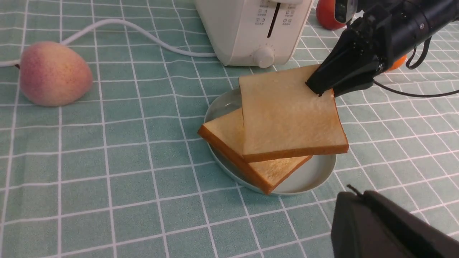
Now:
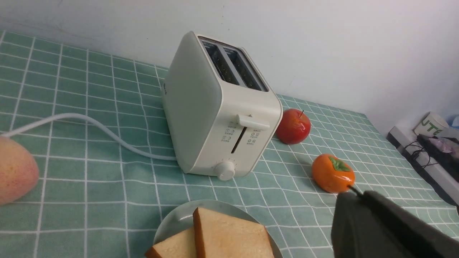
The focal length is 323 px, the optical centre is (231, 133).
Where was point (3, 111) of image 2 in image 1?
[50, 28]
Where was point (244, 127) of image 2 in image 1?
[277, 4]
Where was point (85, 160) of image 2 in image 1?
[131, 63]
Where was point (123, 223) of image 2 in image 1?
[176, 112]
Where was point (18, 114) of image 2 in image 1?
[64, 29]
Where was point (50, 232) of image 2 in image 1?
[113, 123]
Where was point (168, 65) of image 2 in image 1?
out of view
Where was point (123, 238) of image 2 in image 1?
[178, 124]
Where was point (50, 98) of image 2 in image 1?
[89, 12]
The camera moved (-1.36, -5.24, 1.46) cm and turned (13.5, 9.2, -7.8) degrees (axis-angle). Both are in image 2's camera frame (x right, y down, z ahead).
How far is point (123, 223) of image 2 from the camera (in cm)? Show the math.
Same point in image 1: (176, 112)
Lens distortion: small
Corrected for the turn = (176, 112) rotated by (-13.5, -9.2, 7.8) degrees = (118, 178)
Parallax in y = 178 − 223 = -45 px
Pixels from centre = 178 − 133 = 45 px
Depth = (focal length × move down − pixels from centre × move ahead) / parallax = (323 × (-5.24) − 45 × 1.46) / (-45) = (-1692.52 − 65.7) / (-45) = -1758.22 / (-45) = 39.1 cm
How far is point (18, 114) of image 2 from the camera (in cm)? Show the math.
Same point in image 1: (64, 29)
Lens distortion: small
Corrected for the turn = (64, 29) rotated by (-13.5, -9.2, 7.8) degrees = (16, 77)
Parallax in y = 77 − 114 = -37 px
Pixels from centre = 77 − 133 = -56 px
Depth = (focal length × move down − pixels from centre × move ahead) / parallax = (323 × (-5.24) − (-56) × 1.46) / (-37) = (-1692.52 − (-81.76)) / (-37) = -1610.76 / (-37) = 43.5 cm
